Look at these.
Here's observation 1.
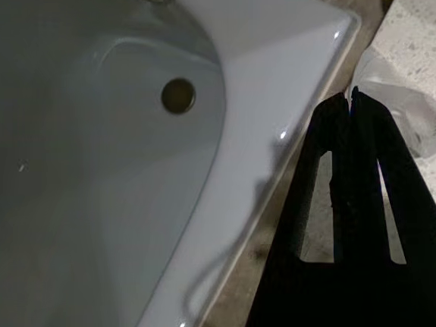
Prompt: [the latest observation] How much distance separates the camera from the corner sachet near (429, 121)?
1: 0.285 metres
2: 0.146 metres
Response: 1

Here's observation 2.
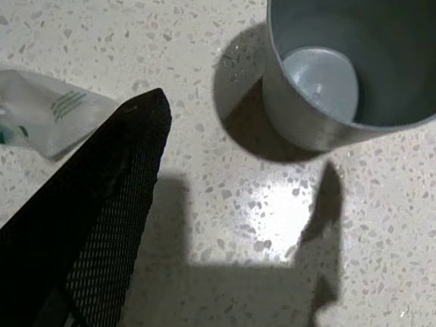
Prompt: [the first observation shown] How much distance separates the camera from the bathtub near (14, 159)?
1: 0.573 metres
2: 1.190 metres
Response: 2

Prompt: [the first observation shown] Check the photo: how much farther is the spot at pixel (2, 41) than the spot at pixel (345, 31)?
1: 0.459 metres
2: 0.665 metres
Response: 1

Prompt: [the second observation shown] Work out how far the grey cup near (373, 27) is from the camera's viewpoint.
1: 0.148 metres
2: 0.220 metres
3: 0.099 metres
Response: 2

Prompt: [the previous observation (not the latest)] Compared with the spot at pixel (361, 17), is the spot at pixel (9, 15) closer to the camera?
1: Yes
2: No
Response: 2

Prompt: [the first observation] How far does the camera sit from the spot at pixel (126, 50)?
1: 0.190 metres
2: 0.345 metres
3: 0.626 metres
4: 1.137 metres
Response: 4

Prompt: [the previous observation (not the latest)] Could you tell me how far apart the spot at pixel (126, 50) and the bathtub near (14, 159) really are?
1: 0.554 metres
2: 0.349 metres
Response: 2

